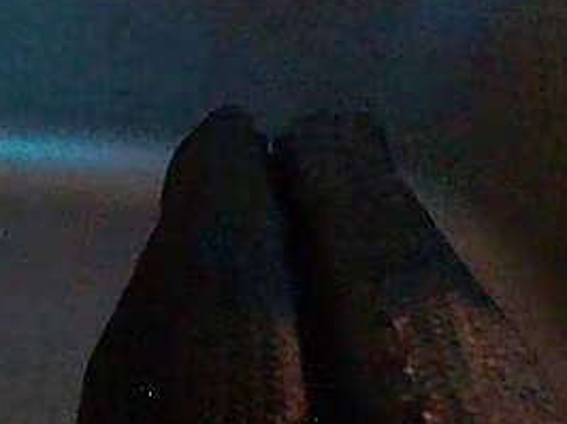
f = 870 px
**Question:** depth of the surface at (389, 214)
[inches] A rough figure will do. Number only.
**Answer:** 3

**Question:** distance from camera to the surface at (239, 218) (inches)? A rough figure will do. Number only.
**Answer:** 3

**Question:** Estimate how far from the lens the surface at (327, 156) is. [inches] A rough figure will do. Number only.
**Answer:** 3

